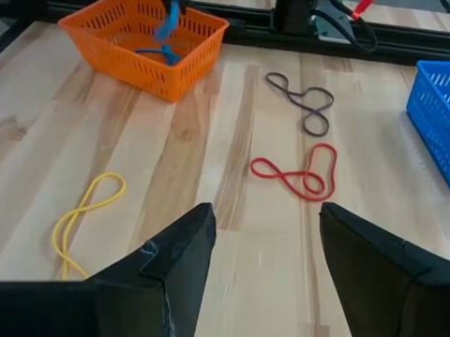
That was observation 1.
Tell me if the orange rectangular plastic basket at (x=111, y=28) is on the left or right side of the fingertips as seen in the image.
Left.
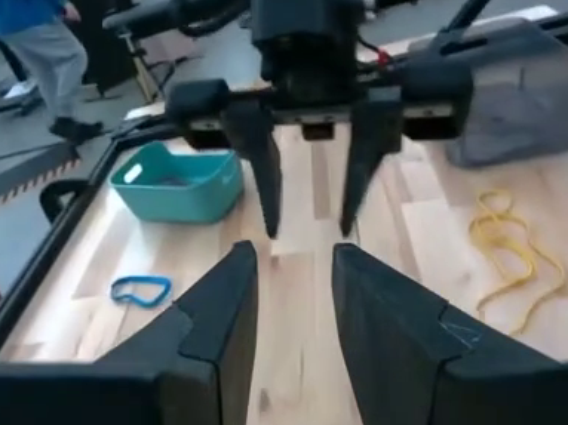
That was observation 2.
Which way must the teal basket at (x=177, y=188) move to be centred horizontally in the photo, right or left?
Right.
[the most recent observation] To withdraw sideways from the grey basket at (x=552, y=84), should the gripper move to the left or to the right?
Left.
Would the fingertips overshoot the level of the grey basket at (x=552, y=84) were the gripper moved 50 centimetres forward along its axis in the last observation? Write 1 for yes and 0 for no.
1
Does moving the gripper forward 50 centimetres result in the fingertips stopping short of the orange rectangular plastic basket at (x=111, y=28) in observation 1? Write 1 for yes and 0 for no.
0
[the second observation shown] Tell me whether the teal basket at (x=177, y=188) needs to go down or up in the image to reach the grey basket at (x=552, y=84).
Up.
